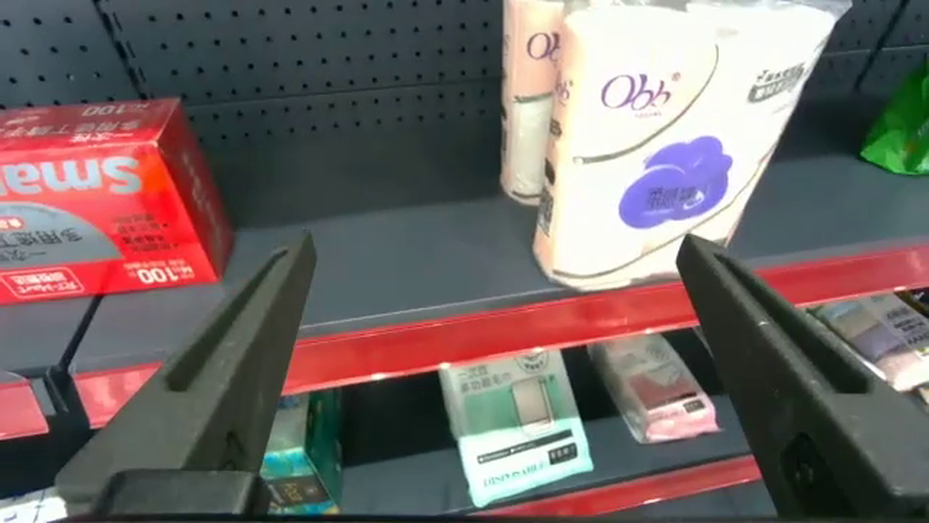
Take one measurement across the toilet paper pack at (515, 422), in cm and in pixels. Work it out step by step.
Real size ≈ 16.8 cm
Edges: (457, 439), (574, 406)
Apparent size = √((574 − 457)² + (439 − 406)²) = 122 px
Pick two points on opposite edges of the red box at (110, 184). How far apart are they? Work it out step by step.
Real size ≈ 13.3 cm
Edges: (105, 103), (117, 290)
Apparent size = √((117 − 105)² + (290 − 103)²) = 187 px
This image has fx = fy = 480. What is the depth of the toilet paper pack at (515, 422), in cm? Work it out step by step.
Depth = focal length × real size ÷ apparent size = 480 × 16.8 ÷ 122 = 66.1 cm
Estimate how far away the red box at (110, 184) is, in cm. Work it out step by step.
Depth = focal length × real size ÷ apparent size = 480 × 13.3 ÷ 187 = 34.1 cm
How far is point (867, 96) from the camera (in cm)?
62.5
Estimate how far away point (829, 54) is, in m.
0.618
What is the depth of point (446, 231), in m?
0.418
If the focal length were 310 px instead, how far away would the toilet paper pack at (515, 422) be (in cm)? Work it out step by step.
Depth = focal length × real size ÷ apparent size = 310 × 16.8 ÷ 122 = 42.7 cm
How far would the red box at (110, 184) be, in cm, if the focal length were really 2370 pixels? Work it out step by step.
Depth = focal length × real size ÷ apparent size = 2370 × 13.3 ÷ 187 = 168.6 cm
